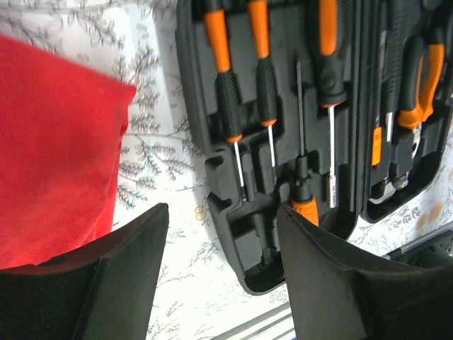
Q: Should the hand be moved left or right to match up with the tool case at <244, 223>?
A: right
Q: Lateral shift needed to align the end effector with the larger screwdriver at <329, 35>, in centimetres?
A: right: 7.5 cm
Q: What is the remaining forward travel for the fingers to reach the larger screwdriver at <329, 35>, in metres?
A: 0.115 m
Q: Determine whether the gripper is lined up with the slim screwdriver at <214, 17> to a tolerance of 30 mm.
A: no
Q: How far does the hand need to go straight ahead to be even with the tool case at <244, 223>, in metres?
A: 0.034 m
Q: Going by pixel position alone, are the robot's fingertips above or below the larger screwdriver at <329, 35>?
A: below
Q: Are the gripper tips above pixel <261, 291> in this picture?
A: yes
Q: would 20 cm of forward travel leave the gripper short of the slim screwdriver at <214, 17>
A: no
